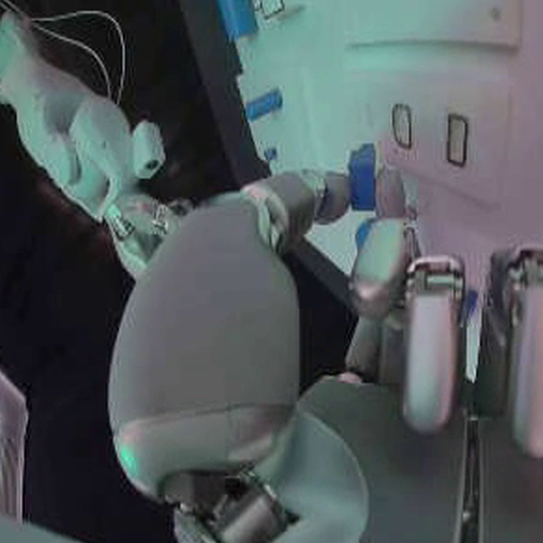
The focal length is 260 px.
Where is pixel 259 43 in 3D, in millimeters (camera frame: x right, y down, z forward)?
(-23, -193, 230)

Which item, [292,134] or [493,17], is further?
[292,134]

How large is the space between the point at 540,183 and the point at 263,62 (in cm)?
26.6

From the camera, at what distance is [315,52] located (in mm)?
166

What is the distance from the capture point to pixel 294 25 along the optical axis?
17.1cm

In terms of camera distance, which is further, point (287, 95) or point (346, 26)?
point (287, 95)

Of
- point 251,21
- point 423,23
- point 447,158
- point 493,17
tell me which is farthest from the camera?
point 251,21

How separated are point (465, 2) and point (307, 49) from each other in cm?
13.5

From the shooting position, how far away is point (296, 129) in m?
0.242

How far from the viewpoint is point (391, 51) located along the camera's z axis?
0.110m

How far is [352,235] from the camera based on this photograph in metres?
0.264

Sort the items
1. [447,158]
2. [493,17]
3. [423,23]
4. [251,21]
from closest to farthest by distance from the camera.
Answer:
[493,17], [423,23], [447,158], [251,21]

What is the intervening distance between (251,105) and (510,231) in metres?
0.230

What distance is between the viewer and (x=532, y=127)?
0.062 meters

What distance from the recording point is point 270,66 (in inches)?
9.06

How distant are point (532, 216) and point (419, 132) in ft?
0.248

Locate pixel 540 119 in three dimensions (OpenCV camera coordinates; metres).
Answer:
(0.112, -0.050, 0.058)

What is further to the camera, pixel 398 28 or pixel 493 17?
pixel 398 28

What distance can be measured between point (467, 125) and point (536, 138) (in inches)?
1.41

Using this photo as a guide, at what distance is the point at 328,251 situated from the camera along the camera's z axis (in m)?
0.354

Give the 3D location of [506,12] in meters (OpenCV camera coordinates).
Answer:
(0.087, -0.082, 0.047)

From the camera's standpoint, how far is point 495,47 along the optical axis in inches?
2.39

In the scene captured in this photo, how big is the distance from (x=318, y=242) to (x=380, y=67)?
0.251m
